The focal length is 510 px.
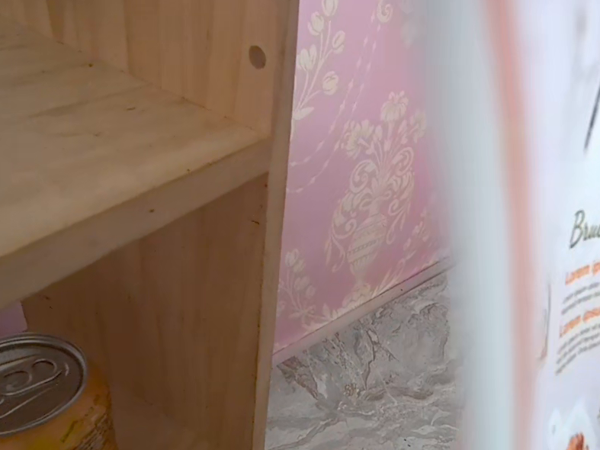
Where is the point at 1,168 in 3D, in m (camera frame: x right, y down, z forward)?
(-0.086, -0.014, 0.183)

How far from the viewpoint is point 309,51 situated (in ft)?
1.788

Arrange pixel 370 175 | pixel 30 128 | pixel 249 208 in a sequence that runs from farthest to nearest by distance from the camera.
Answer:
pixel 370 175, pixel 249 208, pixel 30 128

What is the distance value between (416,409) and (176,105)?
53.9 centimetres

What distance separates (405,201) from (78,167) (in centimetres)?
64.0

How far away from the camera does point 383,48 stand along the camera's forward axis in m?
0.607

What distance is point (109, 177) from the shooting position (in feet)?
0.609

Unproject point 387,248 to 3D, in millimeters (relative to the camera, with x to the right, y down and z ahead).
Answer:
(143, 35, 812)

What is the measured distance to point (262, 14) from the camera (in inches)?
8.18

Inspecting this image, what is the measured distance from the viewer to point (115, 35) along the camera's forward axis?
0.255 m

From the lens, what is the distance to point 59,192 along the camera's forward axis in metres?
0.176

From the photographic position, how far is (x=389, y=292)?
0.857 metres

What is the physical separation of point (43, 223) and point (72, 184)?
0.022 metres

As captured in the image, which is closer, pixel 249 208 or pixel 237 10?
pixel 237 10

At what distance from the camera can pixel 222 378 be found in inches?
12.39

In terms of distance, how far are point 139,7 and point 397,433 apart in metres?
0.537

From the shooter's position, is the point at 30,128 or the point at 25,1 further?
the point at 25,1

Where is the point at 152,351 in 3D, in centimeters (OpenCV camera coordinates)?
(-8.8, 7.7, 34.6)

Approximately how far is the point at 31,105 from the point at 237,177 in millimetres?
75

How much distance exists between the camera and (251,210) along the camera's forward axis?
248 mm

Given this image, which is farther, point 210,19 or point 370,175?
point 370,175

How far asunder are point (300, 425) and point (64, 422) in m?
0.434

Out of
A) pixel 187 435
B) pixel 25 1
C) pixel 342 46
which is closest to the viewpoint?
pixel 25 1
